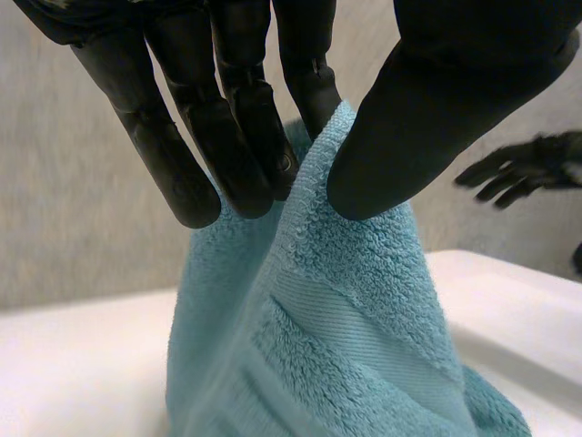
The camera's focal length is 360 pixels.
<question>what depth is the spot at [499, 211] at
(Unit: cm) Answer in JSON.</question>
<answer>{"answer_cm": 102}</answer>
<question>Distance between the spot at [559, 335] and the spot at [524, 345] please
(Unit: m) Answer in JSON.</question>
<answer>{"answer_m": 0.07}</answer>
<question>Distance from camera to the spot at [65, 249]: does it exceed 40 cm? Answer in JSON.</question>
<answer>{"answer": true}</answer>
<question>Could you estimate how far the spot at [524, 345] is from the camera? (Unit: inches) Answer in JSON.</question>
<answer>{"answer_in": 19}</answer>
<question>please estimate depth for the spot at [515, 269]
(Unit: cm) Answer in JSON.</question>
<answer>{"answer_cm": 80}</answer>
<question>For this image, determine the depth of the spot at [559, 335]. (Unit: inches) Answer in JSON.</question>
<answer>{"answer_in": 20}</answer>
